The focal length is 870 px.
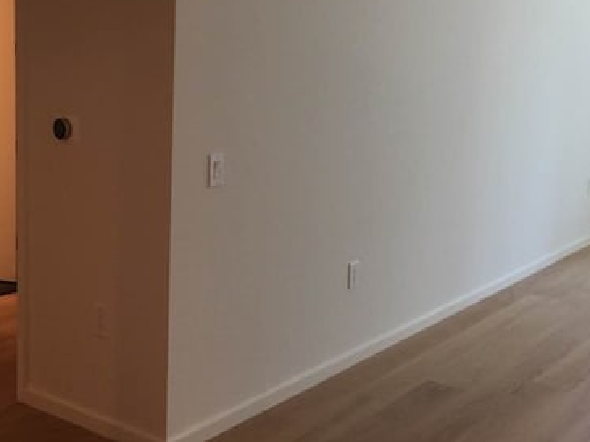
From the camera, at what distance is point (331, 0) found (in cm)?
345

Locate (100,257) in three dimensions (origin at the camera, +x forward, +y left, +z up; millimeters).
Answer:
(3124, 691, -127)

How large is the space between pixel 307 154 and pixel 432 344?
133cm

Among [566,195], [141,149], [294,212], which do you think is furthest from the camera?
[566,195]

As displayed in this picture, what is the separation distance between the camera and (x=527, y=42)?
16.7 ft

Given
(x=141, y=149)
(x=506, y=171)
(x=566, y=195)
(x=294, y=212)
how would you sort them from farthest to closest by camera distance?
(x=566, y=195) → (x=506, y=171) → (x=294, y=212) → (x=141, y=149)

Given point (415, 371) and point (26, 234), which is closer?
point (26, 234)

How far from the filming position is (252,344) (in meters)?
3.38

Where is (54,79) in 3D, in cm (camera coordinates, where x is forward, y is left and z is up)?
(312, 87, 51)

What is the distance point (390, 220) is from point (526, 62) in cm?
165

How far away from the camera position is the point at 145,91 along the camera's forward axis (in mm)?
2875

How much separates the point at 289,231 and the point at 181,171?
0.70 m

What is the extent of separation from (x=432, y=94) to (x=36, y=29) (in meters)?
1.93

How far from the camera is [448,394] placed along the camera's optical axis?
12.1ft

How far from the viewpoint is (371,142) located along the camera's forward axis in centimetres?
385

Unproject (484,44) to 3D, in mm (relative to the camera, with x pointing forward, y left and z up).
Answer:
(4594, -1013, 943)

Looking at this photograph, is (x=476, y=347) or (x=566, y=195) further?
(x=566, y=195)

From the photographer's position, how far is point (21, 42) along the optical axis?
3.19m

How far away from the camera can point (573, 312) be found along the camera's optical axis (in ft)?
16.0

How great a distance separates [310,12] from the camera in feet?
11.0

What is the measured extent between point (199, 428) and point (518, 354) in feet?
5.70

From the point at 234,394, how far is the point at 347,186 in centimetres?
101
